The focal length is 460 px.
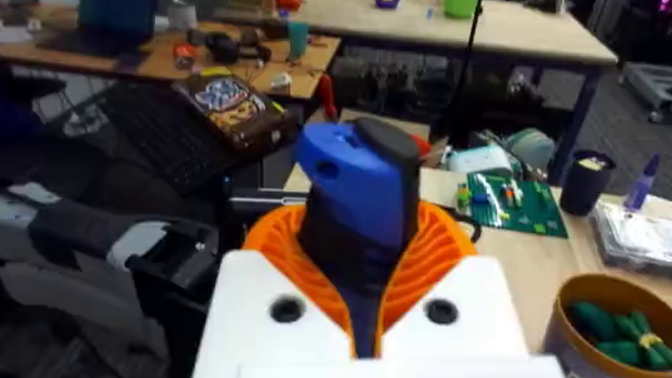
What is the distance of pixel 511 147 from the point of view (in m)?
1.134

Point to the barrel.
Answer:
(358, 203)

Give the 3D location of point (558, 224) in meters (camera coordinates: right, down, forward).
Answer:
(0.389, 0.062, 0.786)

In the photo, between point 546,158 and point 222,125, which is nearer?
point 222,125

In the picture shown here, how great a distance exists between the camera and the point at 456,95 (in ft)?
7.368

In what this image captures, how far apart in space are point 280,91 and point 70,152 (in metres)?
0.835

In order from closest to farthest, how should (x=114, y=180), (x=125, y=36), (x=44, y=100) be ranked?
(x=125, y=36), (x=114, y=180), (x=44, y=100)

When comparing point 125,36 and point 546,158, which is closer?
point 546,158

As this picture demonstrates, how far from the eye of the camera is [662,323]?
0.516m

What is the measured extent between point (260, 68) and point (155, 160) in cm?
77.8

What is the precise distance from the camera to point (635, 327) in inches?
20.18

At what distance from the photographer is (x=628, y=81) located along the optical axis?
160.82 inches

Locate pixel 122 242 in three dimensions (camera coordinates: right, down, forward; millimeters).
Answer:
(-184, 46, 401)

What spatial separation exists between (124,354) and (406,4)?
2.199m

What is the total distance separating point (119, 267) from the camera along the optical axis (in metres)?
0.385

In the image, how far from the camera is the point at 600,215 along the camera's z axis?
0.782 meters

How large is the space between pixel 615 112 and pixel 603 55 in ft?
5.888

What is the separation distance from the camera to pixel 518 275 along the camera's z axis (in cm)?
67.9
